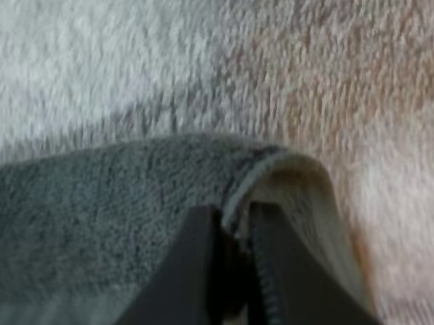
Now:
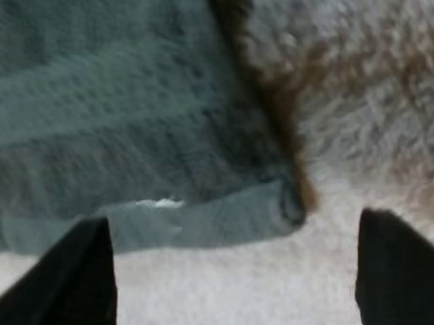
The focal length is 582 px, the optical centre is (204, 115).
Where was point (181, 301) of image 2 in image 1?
out of view
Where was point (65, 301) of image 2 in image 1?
on the gripper
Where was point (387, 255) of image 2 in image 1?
on the gripper
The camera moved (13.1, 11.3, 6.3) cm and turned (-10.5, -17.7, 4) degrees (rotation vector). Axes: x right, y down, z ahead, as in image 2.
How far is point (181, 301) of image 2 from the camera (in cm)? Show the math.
Match in image 1: out of view, so can't triangulate
Estimated depth ≈ 21.2 cm
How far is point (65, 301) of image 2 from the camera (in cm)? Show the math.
Match in image 1: it moves with the camera, so can't triangulate
Estimated depth ≈ 8.8 cm
